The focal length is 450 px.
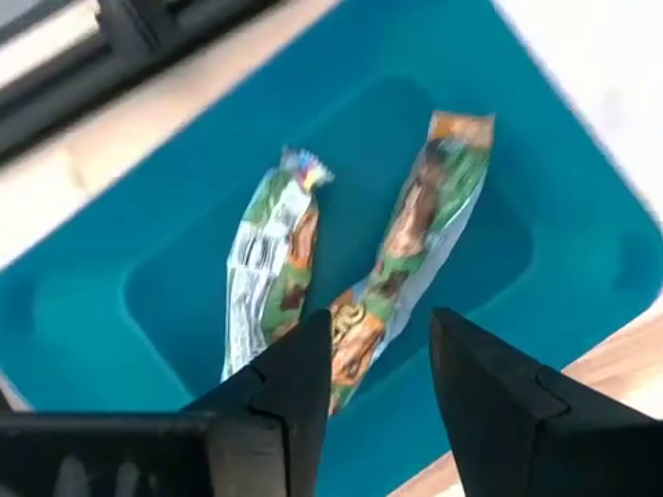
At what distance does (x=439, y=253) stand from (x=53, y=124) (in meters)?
0.177

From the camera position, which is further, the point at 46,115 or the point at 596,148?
the point at 46,115

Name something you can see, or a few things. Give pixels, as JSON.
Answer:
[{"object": "blue bin", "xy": [561, 180]}]

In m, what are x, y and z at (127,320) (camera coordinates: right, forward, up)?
(-0.090, 0.199, -0.032)

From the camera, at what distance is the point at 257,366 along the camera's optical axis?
0.075 m

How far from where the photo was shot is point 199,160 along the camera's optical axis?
0.178 meters

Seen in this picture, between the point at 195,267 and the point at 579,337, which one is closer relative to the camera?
the point at 579,337

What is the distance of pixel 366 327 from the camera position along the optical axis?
0.557ft

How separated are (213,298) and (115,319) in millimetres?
42

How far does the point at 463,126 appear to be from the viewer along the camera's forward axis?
0.568ft

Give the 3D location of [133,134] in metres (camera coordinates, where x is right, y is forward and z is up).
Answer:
(-0.088, 0.201, 0.051)

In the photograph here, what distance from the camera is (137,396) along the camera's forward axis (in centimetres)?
18.3

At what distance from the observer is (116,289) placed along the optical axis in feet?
0.651

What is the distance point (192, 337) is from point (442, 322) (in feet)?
0.446

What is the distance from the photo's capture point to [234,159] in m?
0.186

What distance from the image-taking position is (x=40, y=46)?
0.646 feet

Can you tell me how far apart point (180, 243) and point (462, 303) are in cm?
12.6

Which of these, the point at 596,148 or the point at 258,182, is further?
the point at 258,182
